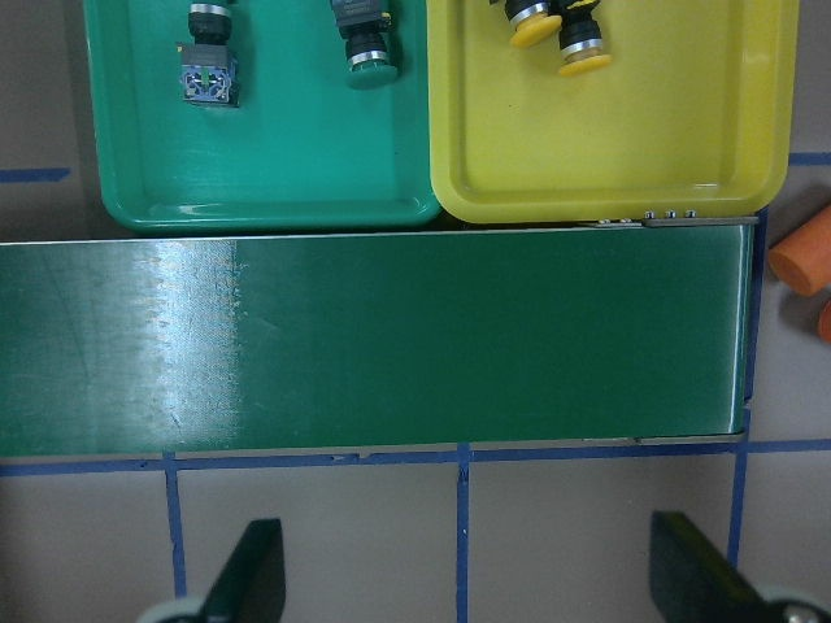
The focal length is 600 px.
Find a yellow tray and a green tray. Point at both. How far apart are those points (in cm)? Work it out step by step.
Yellow tray: at (679, 129), depth ~ 46.4 cm
Green tray: at (316, 152), depth ~ 46.2 cm
Offset across the image ~ 28.0 cm
Depth offset = 46.4 - 46.2 = 0.2 cm
Straight-line distance = sqrt(offset across the image**2 + depth offset**2) = sqrt(28.0**2 + 0.2**2) = 28.0 cm
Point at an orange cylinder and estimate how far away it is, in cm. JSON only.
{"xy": [800, 258], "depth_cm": 45.3}
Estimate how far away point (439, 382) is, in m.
0.422
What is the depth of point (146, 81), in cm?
45.0
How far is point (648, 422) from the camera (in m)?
0.432
